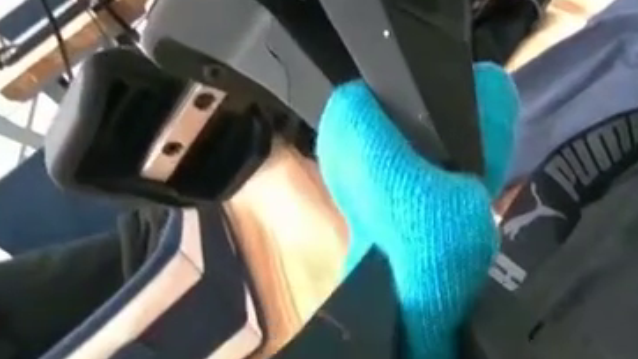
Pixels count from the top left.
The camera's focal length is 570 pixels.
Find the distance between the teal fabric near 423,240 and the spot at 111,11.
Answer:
~1633mm.
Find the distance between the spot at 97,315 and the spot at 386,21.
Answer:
~274mm.
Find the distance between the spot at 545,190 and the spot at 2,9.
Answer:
~1787mm.
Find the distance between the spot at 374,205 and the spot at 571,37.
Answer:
~417mm.
